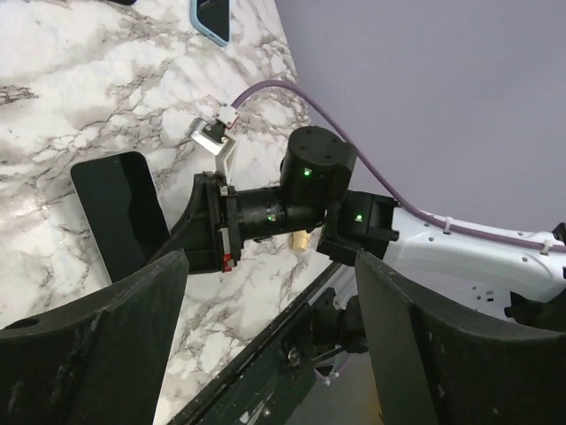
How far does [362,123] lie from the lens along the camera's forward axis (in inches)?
30.73

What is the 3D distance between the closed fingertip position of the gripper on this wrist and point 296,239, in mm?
490

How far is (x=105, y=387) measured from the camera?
8.4 centimetres

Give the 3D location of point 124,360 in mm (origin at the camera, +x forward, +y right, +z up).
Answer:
(93, -44, -39)

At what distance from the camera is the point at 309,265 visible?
2.240 feet

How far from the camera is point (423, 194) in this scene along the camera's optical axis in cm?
76.3

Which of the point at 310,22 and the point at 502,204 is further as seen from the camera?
the point at 310,22

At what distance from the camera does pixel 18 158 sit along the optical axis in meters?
0.32

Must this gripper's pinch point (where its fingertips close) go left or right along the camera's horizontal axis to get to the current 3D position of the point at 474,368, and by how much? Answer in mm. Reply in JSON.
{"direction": "right", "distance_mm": 39}

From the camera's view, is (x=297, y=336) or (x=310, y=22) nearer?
(x=297, y=336)

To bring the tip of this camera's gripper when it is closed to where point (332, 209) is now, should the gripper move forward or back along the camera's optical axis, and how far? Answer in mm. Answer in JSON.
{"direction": "forward", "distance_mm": 218}

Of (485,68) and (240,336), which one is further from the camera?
(485,68)

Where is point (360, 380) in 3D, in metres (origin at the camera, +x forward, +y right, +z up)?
(0.754, 0.164, -0.358)

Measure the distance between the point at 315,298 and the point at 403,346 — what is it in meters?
0.59

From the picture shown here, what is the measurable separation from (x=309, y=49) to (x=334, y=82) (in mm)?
96

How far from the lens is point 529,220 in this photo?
675mm

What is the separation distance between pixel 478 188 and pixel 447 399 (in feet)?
2.42

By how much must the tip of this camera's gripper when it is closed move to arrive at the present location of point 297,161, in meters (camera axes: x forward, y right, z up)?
(0.178, 0.018, 0.071)

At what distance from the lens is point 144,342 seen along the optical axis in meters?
0.11

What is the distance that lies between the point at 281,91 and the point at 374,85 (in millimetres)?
203

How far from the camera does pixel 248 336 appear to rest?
0.52 meters

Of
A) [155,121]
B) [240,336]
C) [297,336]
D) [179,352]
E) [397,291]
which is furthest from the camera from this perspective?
[297,336]

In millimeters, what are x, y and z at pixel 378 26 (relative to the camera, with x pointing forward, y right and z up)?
(699, 191, 388)

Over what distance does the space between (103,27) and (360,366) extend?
2.512ft

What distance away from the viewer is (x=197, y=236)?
1.177 feet

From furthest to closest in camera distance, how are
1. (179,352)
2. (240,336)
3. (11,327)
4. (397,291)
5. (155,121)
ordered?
(240,336)
(155,121)
(179,352)
(397,291)
(11,327)

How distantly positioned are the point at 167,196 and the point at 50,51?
19.4 centimetres
